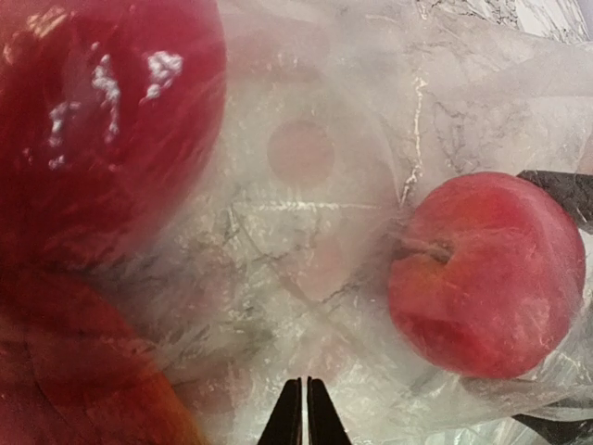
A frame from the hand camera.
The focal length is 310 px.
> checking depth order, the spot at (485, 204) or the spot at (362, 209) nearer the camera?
the spot at (485, 204)
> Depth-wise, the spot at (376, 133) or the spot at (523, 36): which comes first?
The closer one is the spot at (376, 133).
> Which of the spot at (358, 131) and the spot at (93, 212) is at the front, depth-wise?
the spot at (93, 212)
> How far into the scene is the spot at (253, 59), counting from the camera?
101 mm, roughly.
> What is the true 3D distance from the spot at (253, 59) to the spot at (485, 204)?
That's roughly 94 mm.
